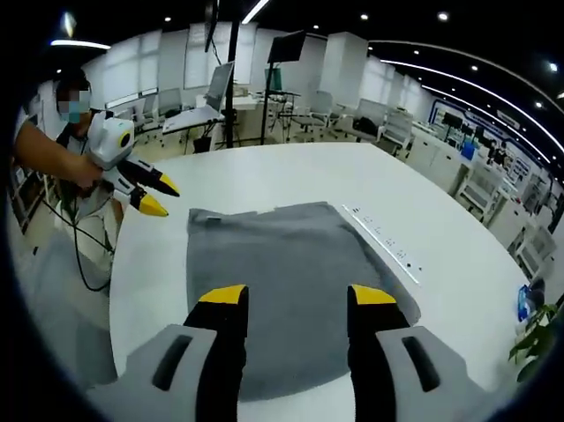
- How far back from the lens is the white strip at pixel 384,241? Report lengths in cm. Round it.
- About 38 centimetres.
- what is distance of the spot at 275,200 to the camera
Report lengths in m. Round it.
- About 0.46 metres.
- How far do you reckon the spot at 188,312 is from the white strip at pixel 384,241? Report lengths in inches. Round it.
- About 16 inches.
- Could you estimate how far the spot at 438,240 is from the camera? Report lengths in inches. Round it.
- About 15 inches.
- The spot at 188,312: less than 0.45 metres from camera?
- Yes.
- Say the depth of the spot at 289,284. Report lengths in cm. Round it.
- About 29 centimetres.
